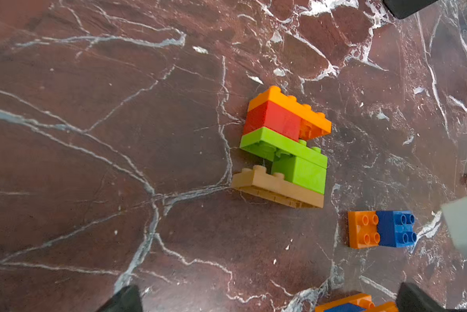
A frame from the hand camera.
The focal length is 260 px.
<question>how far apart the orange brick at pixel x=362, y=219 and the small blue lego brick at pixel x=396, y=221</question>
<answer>35 mm</answer>
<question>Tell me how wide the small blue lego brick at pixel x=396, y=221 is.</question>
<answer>36 mm</answer>
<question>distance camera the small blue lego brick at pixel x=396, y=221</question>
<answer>255 mm</answer>
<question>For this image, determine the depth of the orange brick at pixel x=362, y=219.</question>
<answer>250 mm</answer>
